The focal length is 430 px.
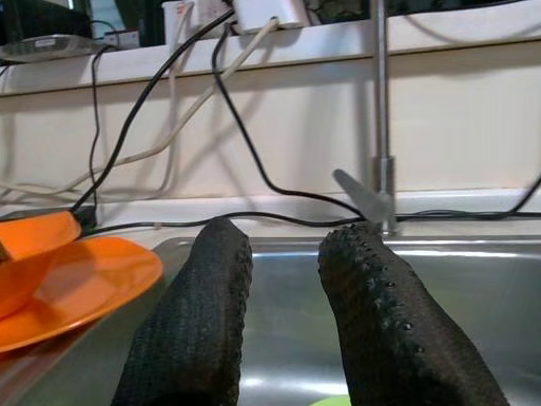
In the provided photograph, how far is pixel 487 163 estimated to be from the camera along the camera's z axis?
0.50m

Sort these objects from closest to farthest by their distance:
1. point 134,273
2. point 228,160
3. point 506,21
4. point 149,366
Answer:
point 149,366 < point 134,273 < point 506,21 < point 228,160

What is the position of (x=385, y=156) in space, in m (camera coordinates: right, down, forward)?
(0.126, -0.051, 0.460)

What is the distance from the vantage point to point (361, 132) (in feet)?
1.71

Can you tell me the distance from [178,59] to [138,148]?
0.14 metres

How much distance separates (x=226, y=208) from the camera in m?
0.58

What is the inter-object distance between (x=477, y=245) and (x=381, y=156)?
0.441 feet

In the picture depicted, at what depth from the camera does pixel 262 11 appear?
461mm

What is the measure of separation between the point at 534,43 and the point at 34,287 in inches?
21.47

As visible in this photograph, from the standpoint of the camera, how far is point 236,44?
1.609 ft

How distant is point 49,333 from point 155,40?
1.436 feet

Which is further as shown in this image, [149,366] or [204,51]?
[204,51]

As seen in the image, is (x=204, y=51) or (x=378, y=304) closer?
(x=378, y=304)

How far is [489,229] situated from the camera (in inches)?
18.74

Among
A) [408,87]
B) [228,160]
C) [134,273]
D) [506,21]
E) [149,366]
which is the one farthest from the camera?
[228,160]

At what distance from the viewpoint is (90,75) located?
54.9 cm

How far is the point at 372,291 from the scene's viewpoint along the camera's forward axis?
2.90 inches

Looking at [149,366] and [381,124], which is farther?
[381,124]

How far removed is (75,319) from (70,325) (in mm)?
12

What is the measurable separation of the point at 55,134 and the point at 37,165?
6.1 cm

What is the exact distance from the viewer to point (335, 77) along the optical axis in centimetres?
50.9

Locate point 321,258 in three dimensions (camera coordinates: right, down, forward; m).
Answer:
(0.013, 0.014, 0.109)

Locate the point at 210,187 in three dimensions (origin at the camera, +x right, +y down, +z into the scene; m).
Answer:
(-0.083, -0.023, 0.587)
